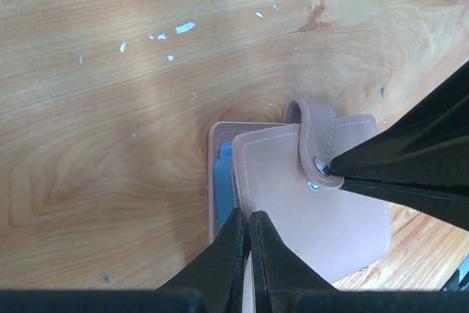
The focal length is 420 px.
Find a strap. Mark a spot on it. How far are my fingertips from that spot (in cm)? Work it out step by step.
Where the fingertips would meet: pixel (251, 218), depth ≈ 14.9 cm
Strap: pixel (310, 113), depth ≈ 17.7 cm
Ahead = object depth − fingertip depth = 17.7 − 14.9 = 2.8 cm
Right of the fingertips ≈ 2.5 cm
Down from the fingertips ≈ -4.0 cm
Total distance = √(ahead² + right² + down²) = √(2.8² + 2.5² + (-4.0)²) = 5.5 cm
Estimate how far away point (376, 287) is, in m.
0.25
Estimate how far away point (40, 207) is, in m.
0.12
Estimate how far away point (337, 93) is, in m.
0.21
